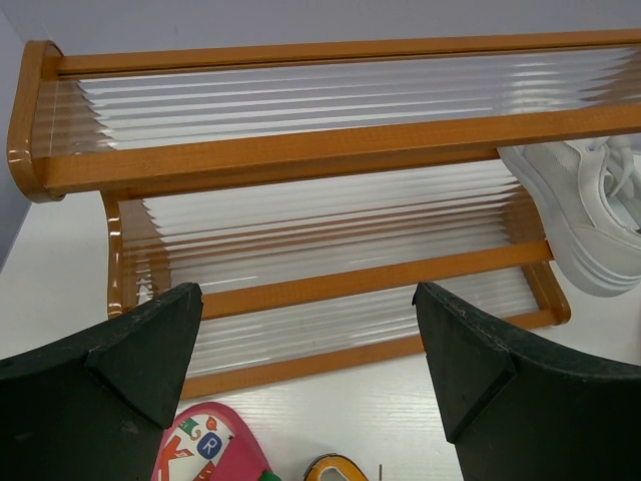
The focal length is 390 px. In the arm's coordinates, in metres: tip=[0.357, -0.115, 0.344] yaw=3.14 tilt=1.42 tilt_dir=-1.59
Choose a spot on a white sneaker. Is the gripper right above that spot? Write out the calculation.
White sneaker: pixel (582, 182)
Spot straight below the gripper: (286, 410)
Offset right in the picture ~ 0.237 m
Offset up in the picture ~ 0.148 m
Picture right, in the arm's axes = (cos(yaw), sin(yaw)) = (cos(3.14), sin(3.14)) = (-1.000, 0.002)
Picture up, in the arm's axes = (-sin(yaw), cos(yaw)) = (-0.002, -1.000)
Move = offset right * picture right + offset up * picture up = 0.237 * (-1.000, 0.002) + 0.148 * (-0.002, -1.000) = (-0.237, -0.148) m
New position = tip + move = (0.357, -0.115) + (-0.237, -0.148) = (0.120, -0.263) m
Distance to move = sqrt((-0.237)**2 + (-0.148)**2) = 0.279 m
Lined up (within 0.02 m)? 0.279 >= 0.02, so no
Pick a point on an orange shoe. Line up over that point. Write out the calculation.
Orange shoe: pixel (331, 466)
Spot straight below the gripper: (286, 410)
Offset right in the picture ~ 0.041 m
Offset up in the picture ~ -0.056 m
Picture right, in the arm's axes = (cos(yaw), sin(yaw)) = (cos(3.14), sin(3.14)) = (-1.000, 0.002)
Picture up, in the arm's axes = (-sin(yaw), cos(yaw)) = (-0.002, -1.000)
Move = offset right * picture right + offset up * picture up = 0.041 * (-1.000, 0.002) + (-0.056) * (-0.002, -1.000) = (-0.041, 0.056) m
New position = tip + move = (0.357, -0.115) + (-0.041, 0.056) = (0.316, -0.059) m
Distance to move = sqrt((-0.041)**2 + 0.056**2) = 0.069 m
Lined up before moving (within 0.02 m)? 0.069 >= 0.02, so no
